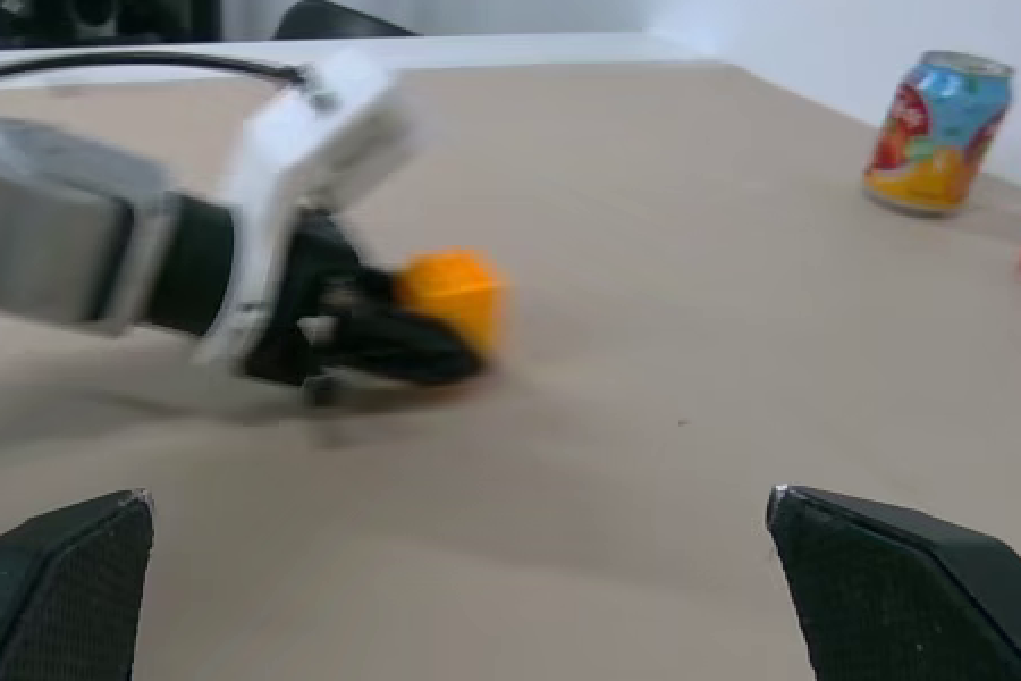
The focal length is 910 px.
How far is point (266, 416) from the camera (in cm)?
34.1
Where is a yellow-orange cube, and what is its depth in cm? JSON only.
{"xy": [457, 289], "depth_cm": 35.1}
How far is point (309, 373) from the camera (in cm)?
33.2
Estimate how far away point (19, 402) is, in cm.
33.5
